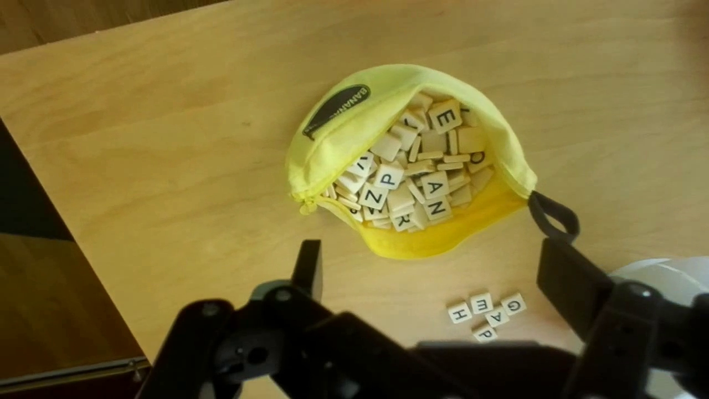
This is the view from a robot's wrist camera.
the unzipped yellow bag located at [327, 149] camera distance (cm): 26.4
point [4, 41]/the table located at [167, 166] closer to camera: table located at [167, 166]
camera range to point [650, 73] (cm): 29.2
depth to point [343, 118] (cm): 25.8
